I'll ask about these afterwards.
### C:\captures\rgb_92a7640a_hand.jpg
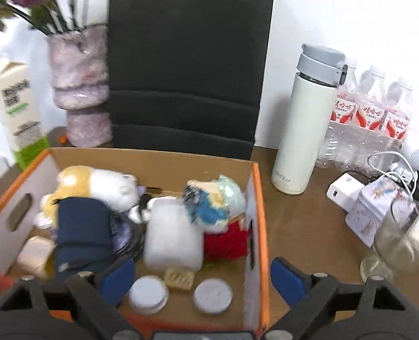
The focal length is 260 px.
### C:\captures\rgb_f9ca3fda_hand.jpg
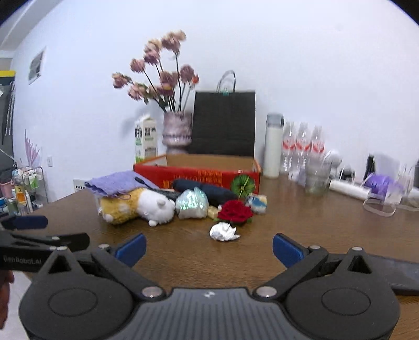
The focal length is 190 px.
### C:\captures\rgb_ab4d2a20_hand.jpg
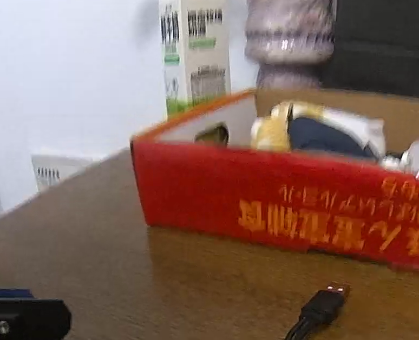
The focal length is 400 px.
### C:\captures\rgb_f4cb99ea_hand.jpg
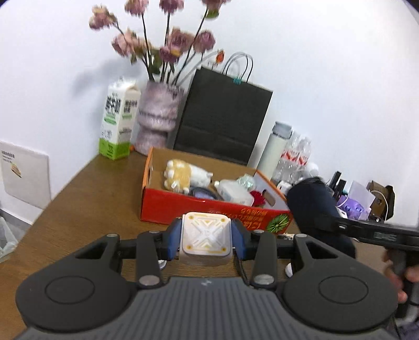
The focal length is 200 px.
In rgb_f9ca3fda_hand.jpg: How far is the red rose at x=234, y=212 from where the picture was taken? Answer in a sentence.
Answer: The distance from the camera to the red rose at x=234, y=212 is 333mm.
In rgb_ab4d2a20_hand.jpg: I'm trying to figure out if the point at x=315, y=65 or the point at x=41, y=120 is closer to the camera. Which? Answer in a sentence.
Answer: For the point at x=315, y=65 versus the point at x=41, y=120, closer to the camera is the point at x=315, y=65.
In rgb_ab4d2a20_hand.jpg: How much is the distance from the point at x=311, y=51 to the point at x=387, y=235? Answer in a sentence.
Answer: From the point at x=311, y=51 to the point at x=387, y=235 it is 374mm.
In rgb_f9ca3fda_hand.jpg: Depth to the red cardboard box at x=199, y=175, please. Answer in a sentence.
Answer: The range from the camera to the red cardboard box at x=199, y=175 is 465mm.
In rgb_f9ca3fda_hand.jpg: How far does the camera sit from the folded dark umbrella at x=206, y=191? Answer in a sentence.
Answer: From where the picture was taken, the folded dark umbrella at x=206, y=191 is about 396mm away.
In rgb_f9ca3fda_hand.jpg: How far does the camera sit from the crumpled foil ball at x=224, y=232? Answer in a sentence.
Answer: The crumpled foil ball at x=224, y=232 has a depth from the camera of 286mm.
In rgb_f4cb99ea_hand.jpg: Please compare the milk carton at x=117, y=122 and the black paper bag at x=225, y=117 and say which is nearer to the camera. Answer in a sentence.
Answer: For the milk carton at x=117, y=122 versus the black paper bag at x=225, y=117, closer to the camera is the milk carton.
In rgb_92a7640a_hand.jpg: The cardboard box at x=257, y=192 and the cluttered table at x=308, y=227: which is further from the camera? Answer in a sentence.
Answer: Comparing how far the cardboard box at x=257, y=192 and the cluttered table at x=308, y=227 are from the camera, the farther is the cluttered table.
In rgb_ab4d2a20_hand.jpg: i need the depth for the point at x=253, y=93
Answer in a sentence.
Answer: The distance from the camera to the point at x=253, y=93 is 475mm.
